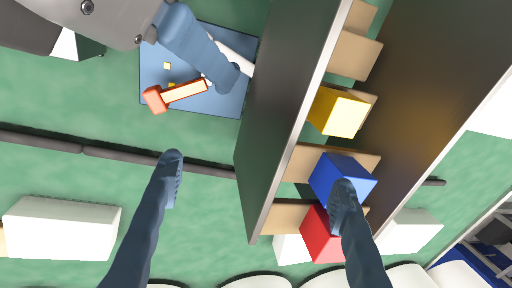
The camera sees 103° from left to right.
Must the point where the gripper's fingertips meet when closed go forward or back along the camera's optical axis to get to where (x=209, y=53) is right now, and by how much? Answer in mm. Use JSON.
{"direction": "back", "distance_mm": 33}

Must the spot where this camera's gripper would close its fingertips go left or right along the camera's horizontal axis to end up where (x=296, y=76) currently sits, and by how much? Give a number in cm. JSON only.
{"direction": "right", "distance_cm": 3.5}

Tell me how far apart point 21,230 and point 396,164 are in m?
0.676

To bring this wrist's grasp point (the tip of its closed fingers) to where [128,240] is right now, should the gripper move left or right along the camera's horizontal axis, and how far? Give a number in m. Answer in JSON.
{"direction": "left", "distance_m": 0.052}

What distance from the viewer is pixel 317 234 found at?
0.243 meters

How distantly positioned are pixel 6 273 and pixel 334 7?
2.970ft

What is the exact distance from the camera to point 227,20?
337mm

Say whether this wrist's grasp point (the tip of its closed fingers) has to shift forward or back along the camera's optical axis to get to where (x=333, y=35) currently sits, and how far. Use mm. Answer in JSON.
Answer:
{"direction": "back", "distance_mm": 33}

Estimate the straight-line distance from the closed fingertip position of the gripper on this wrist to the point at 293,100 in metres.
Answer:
0.076

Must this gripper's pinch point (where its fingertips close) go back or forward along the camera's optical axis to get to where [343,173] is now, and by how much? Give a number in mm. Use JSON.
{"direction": "forward", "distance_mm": 50}

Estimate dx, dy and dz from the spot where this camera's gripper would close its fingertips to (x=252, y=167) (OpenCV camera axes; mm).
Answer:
(-6, 1, 96)

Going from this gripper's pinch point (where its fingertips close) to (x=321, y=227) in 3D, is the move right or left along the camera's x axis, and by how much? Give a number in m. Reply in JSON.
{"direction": "right", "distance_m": 0.075}

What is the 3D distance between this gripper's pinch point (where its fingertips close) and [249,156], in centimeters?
11.7

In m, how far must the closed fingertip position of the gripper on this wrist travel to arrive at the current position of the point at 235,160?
0.206

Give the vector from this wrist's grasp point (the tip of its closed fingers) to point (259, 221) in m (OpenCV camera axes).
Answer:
(0.003, 0.057, 0.055)

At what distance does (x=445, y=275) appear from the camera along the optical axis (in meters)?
1.027

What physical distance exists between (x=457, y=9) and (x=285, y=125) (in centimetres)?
25.0

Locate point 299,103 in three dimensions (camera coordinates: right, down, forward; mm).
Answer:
(36, -33, 167)

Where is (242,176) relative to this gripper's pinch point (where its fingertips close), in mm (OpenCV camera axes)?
(-22, 20, 140)

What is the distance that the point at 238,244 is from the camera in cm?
66.0
